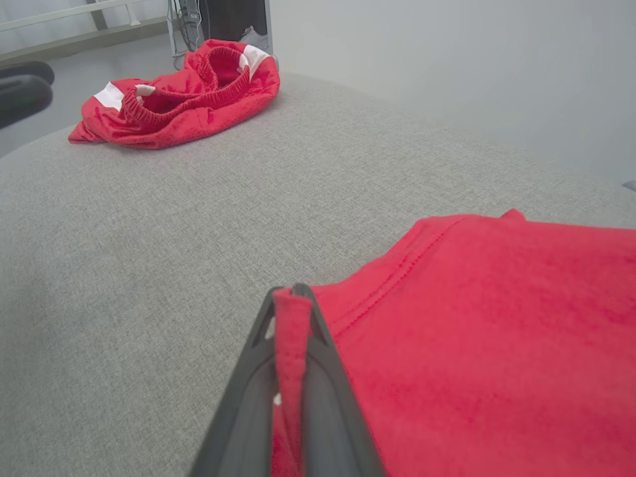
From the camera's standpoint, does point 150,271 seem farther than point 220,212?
No

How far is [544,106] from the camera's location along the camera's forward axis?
0.581 m

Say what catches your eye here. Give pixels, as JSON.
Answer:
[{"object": "folded garment", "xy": [521, 331]}]

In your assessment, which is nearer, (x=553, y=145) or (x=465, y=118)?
(x=553, y=145)

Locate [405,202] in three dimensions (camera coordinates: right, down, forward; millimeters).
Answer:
(61, -25, 241)

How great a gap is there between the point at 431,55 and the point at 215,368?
0.738m

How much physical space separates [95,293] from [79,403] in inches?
2.82

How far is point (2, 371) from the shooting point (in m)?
0.156

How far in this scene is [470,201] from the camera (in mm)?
242

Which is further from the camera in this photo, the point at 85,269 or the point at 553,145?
the point at 553,145

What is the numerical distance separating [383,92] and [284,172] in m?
0.634

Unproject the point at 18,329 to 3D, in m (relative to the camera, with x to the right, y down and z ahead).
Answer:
(-0.183, 0.055, 0.175)

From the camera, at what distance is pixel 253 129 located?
343mm

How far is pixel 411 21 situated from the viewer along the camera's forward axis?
2.273 ft

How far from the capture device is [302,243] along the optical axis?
209 millimetres

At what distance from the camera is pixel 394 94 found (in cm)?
79.2

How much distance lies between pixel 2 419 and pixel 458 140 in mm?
399

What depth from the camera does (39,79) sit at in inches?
4.90
